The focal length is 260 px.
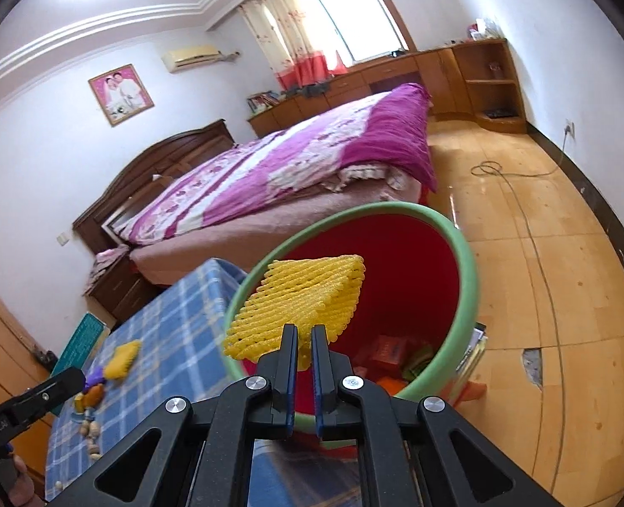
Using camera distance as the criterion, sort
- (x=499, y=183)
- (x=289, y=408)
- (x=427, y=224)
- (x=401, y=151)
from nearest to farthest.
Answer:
1. (x=289, y=408)
2. (x=427, y=224)
3. (x=401, y=151)
4. (x=499, y=183)

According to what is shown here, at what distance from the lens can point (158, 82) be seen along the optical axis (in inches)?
80.12

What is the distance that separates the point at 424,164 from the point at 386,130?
0.209 meters

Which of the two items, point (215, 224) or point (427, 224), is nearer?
point (427, 224)

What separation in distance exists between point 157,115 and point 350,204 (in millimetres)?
2592

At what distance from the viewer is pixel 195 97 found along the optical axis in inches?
97.29

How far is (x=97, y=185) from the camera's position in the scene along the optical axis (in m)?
1.603

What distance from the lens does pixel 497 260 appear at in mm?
802

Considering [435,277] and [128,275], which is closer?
[435,277]

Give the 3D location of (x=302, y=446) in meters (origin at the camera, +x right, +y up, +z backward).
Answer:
(-0.008, -0.195, -0.210)

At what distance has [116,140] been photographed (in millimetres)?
1732

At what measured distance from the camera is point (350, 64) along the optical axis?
2.590 metres

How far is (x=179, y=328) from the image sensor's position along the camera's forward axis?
344mm

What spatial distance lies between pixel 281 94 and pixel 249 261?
122.39 inches

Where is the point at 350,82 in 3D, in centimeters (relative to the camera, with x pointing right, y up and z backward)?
(43.5, 189.9, -241.1)

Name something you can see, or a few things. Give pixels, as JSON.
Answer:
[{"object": "yellow foam net", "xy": [301, 307]}]

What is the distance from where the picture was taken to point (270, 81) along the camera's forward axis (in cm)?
302.5

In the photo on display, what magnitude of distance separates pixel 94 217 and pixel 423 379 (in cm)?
236.4
